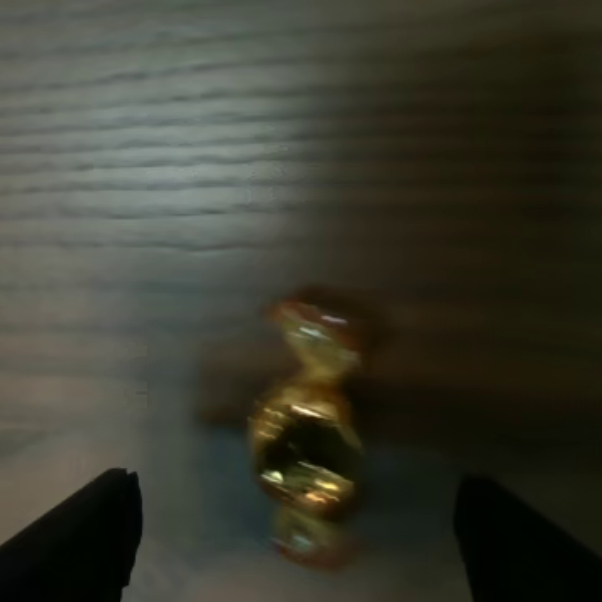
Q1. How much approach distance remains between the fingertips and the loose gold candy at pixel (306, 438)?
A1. 0.3 in.

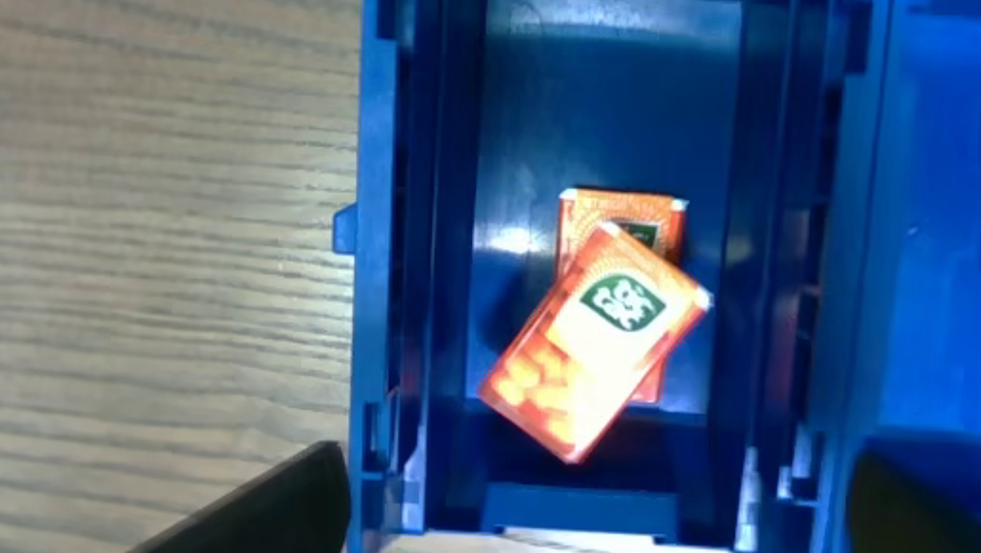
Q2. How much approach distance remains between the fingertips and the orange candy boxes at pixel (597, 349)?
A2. 2.3 in.

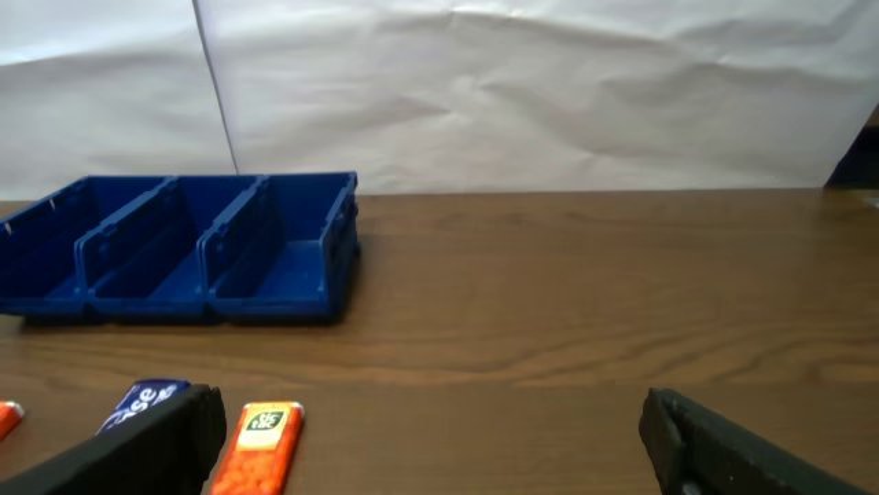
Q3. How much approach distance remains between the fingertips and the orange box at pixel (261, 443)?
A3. 4.0 in.

